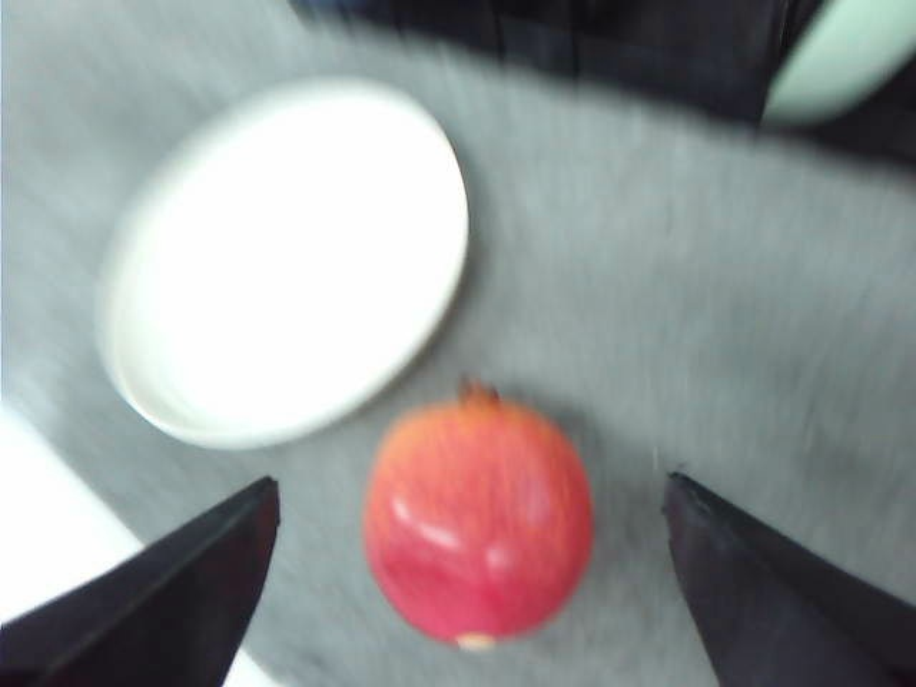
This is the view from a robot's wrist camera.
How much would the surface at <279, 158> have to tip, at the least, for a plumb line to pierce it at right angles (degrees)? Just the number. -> 37
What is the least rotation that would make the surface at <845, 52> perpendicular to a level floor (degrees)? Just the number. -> 3
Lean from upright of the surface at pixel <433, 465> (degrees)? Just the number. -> 74
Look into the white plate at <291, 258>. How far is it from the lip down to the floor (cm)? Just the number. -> 2.0
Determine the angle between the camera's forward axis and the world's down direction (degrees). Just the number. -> 31
